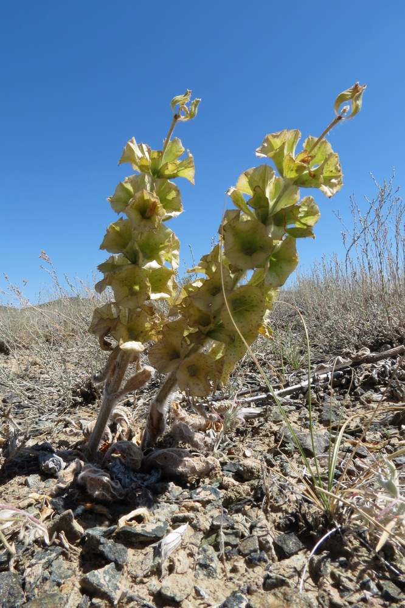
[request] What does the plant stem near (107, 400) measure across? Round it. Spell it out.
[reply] One centimetre.
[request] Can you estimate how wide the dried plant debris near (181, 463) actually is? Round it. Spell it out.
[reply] Two centimetres.
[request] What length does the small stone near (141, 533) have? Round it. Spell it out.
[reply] Four centimetres.
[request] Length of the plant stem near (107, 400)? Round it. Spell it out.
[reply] Nine centimetres.
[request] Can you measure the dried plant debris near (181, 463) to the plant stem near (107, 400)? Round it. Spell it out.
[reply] Eight centimetres.
